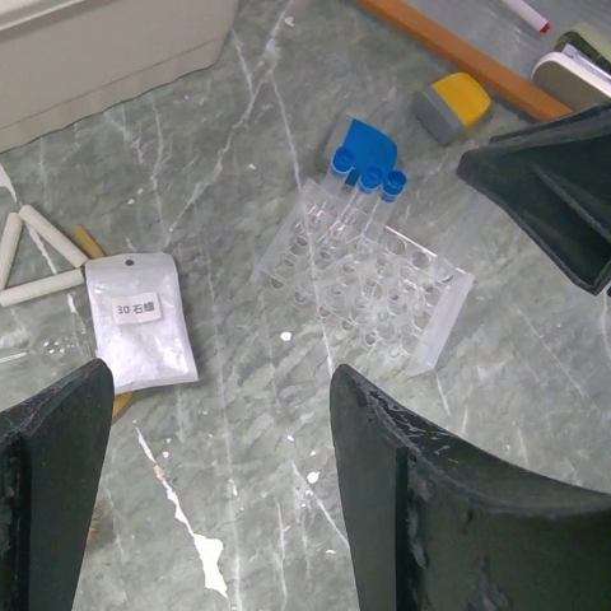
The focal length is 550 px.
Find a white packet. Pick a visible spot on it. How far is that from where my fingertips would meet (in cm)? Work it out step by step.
Where the fingertips would meet: at (220, 373), depth ≈ 14.9 cm
White packet: at (134, 287), depth ≈ 36.1 cm
Forward = object depth − fingertip depth = 36.1 − 14.9 = 21.2 cm
Right of the fingertips ≈ -6.5 cm
Down from the fingertips ≈ -3.2 cm
Distance = √(forward² + right² + down²) = √(21.2² + (-6.5)² + (-3.2)²) = 22.4 cm
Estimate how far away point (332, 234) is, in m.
0.405
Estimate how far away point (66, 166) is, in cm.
39.4
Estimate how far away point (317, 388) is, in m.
0.374
